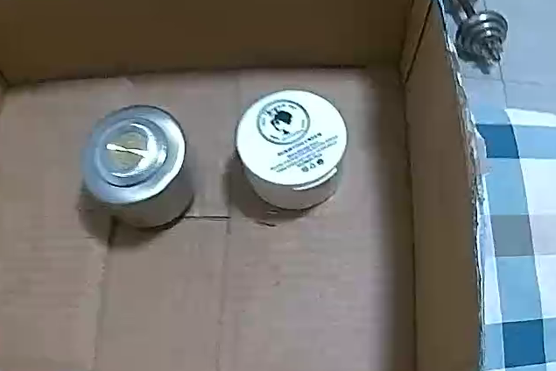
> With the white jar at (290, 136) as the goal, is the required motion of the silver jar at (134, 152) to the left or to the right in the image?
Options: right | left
right
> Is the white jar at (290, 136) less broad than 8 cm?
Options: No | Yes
Yes
